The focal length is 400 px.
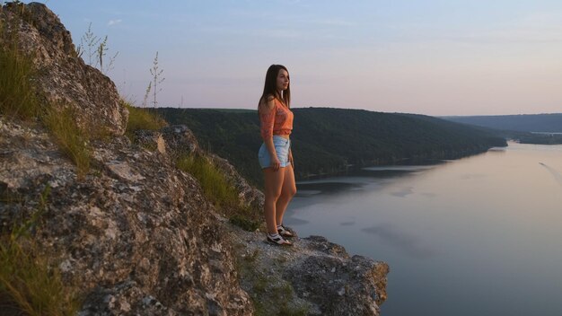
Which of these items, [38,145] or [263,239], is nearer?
[38,145]

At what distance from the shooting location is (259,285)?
14.4ft

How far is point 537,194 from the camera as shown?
60.2 metres

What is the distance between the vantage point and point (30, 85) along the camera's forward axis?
3084 millimetres

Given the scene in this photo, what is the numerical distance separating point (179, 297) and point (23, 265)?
1.00 m

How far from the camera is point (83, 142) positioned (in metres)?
3.00

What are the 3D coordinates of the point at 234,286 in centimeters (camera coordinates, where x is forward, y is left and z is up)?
(357, 42, -116)

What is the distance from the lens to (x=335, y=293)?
461cm

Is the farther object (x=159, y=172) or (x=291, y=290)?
(x=291, y=290)

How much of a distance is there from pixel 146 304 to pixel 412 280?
35140mm

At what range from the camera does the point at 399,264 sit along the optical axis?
36406mm

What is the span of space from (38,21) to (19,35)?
119cm

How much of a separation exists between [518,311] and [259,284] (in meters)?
31.8

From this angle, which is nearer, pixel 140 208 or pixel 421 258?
pixel 140 208

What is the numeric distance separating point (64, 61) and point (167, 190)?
215 centimetres

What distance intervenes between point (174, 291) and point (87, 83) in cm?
291

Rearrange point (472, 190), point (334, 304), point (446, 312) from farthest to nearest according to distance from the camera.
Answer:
point (472, 190) → point (446, 312) → point (334, 304)

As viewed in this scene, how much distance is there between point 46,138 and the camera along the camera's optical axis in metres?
2.89

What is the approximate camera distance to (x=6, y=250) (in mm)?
1963

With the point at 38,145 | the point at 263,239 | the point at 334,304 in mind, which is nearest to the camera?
the point at 38,145

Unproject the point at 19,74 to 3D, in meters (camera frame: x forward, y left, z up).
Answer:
(2.98, 1.96, 0.63)

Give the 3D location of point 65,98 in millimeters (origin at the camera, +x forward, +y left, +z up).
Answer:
(3414, 1853, 512)

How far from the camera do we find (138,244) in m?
2.61
